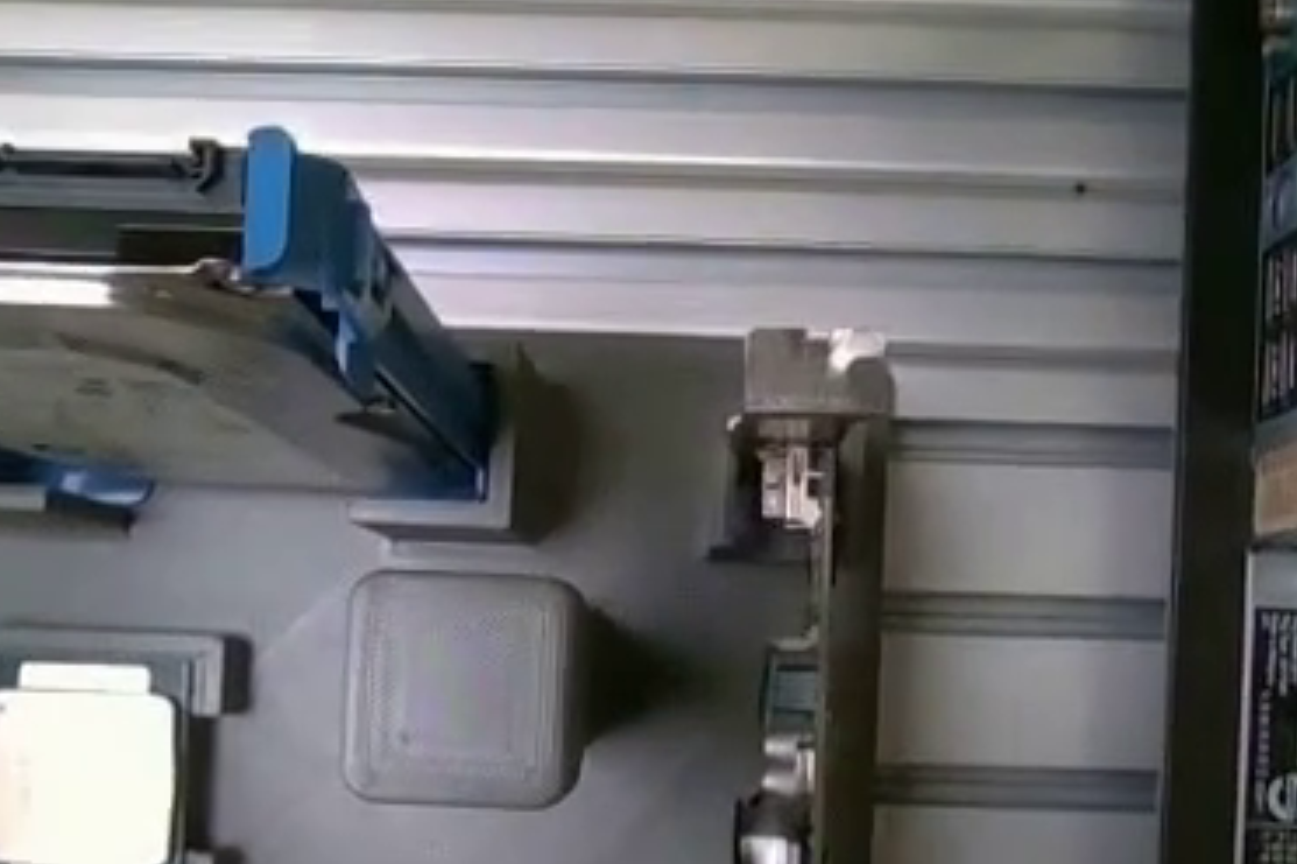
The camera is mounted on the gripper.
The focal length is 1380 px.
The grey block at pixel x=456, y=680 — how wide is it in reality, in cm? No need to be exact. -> Roughly 3 centimetres.
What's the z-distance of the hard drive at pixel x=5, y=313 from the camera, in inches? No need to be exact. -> Roughly 7 inches.
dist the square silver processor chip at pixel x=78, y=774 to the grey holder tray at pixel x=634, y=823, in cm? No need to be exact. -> Roughly 12 centimetres.
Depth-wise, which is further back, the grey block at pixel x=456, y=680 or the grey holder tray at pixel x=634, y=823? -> The grey holder tray.
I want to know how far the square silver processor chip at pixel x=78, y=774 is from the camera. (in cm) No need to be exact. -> Roughly 29 centimetres.
